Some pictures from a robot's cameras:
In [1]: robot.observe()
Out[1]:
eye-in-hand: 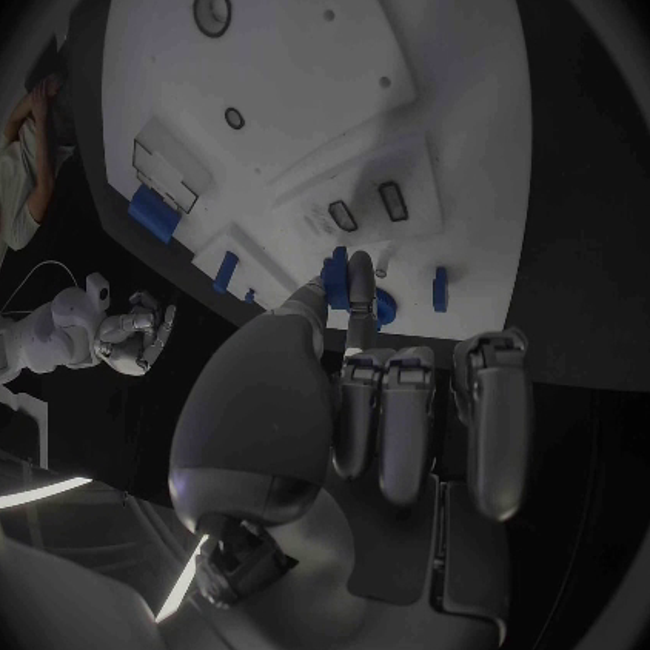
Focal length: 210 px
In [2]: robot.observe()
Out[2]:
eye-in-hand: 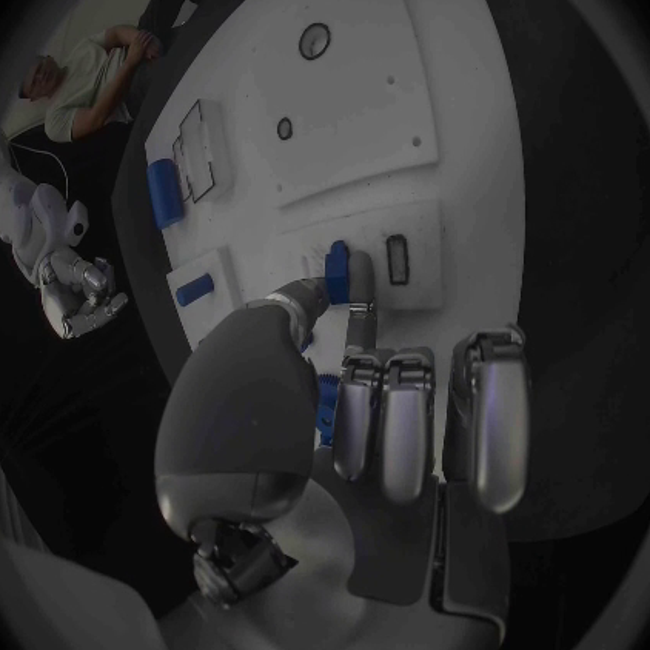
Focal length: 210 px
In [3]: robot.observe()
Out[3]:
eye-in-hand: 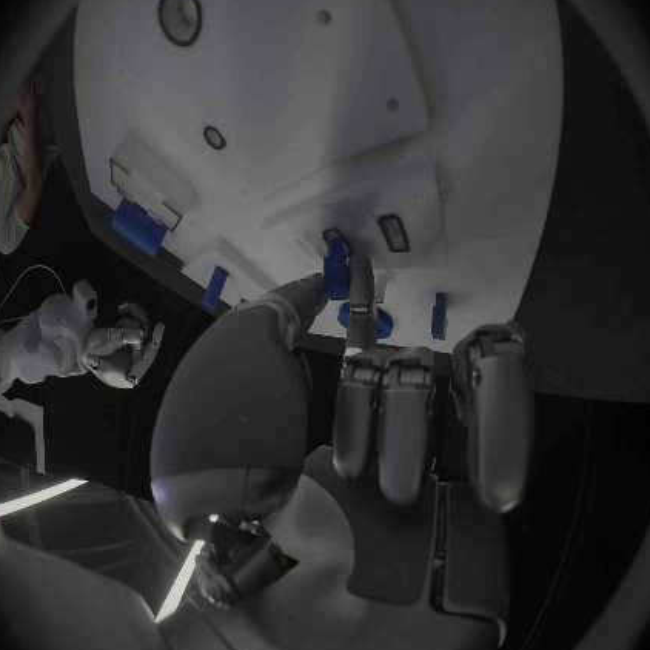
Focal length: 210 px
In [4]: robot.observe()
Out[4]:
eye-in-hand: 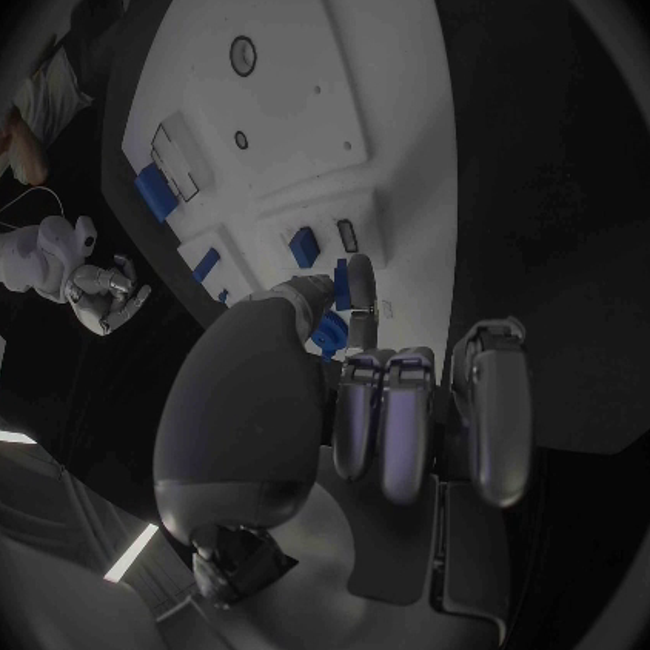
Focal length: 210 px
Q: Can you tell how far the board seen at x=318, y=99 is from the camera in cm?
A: About 9.1 cm from the camera.
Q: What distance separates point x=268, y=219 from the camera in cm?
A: Approximately 17.1 cm.
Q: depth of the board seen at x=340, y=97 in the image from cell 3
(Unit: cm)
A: Somewhere near 5.5 cm.
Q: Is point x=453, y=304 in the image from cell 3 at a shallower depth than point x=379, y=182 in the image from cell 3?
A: No
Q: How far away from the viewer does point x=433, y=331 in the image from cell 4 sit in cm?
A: Estimated at 18.6 cm.
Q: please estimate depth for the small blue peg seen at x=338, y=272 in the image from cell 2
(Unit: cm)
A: About 11.9 cm from the camera.
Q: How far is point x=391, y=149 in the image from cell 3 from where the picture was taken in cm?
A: 7.2 cm, roughly.
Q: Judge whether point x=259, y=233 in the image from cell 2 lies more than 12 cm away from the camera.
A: Yes
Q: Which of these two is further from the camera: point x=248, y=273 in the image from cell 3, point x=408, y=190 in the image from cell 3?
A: Point x=248, y=273 in the image from cell 3 is deeper.
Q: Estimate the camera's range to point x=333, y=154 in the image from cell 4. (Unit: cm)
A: About 11.1 cm from the camera.
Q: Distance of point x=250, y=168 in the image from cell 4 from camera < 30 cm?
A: Yes
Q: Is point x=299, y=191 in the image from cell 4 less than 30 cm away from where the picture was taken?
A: Yes
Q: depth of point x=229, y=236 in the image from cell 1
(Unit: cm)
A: Roughly 19.0 cm from the viewpoint.
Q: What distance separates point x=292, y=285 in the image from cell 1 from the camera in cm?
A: I'd estimate 25.7 cm.
